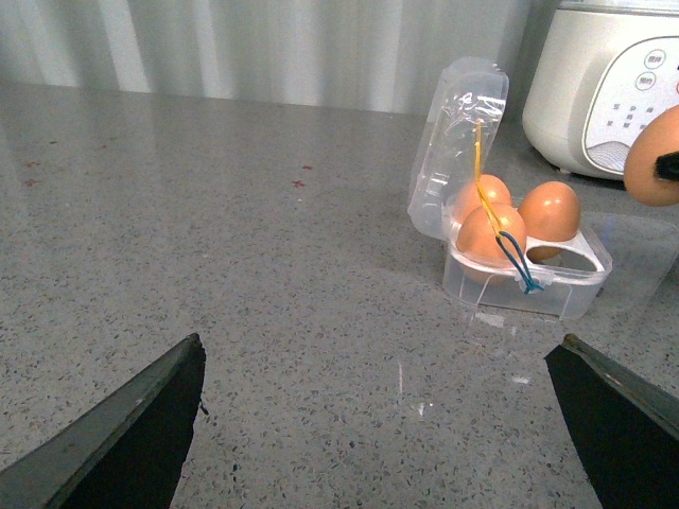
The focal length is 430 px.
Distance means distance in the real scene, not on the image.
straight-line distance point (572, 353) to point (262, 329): 18.5 centimetres.
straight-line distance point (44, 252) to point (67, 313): 8.2 centimetres.
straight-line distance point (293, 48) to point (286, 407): 65.0 centimetres.
